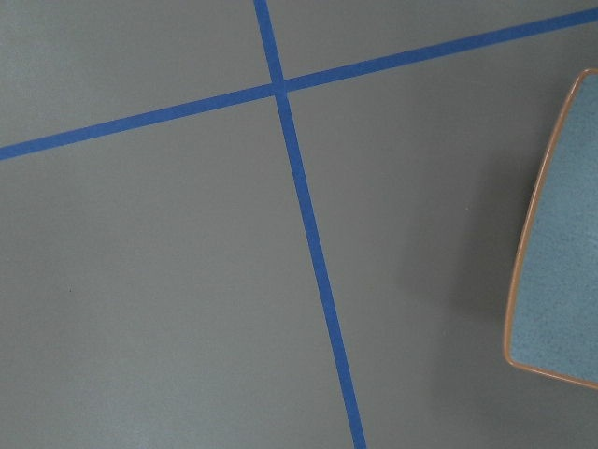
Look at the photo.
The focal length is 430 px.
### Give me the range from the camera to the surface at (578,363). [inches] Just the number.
11.8

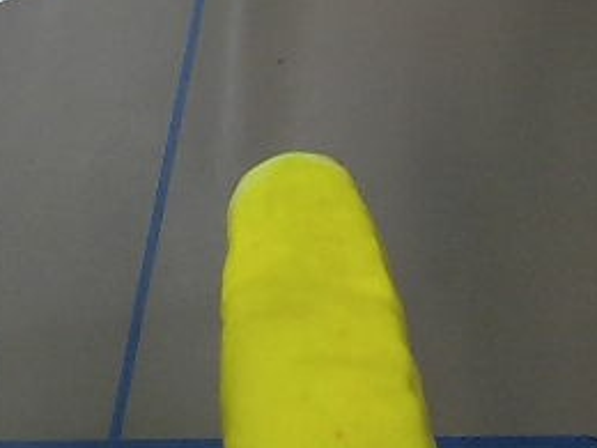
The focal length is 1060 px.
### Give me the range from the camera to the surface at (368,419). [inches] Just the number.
6.4

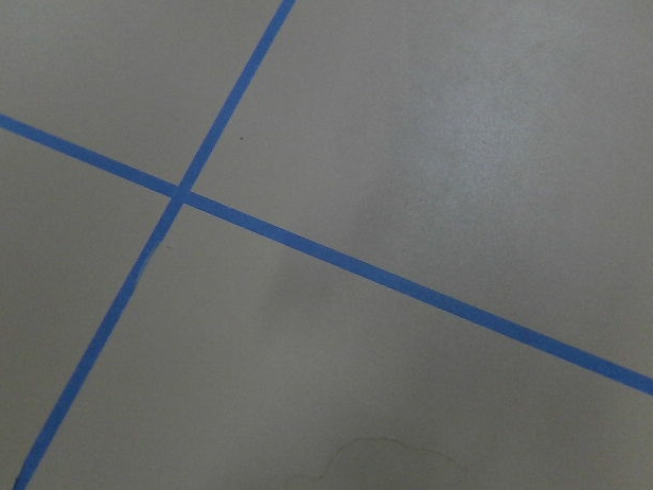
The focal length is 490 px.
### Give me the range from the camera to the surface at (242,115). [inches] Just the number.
14.5

